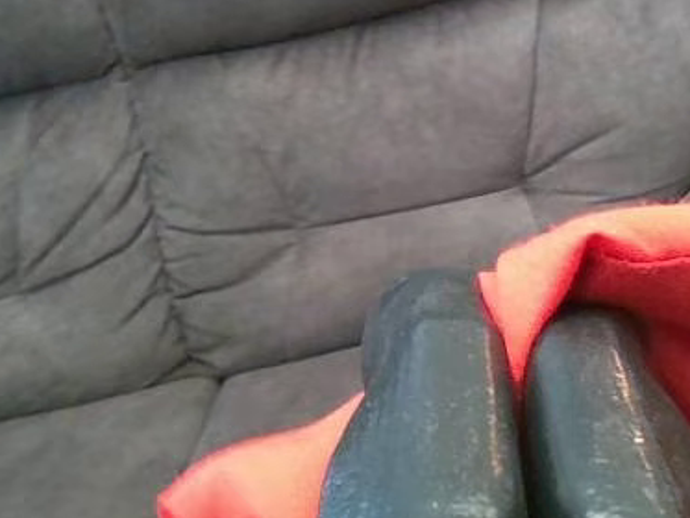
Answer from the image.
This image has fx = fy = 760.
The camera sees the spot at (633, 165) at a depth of 71 cm.
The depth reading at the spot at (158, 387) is 82 cm.
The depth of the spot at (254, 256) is 79 cm.
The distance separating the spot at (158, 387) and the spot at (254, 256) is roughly 17 cm.
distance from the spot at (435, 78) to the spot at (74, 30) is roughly 35 cm
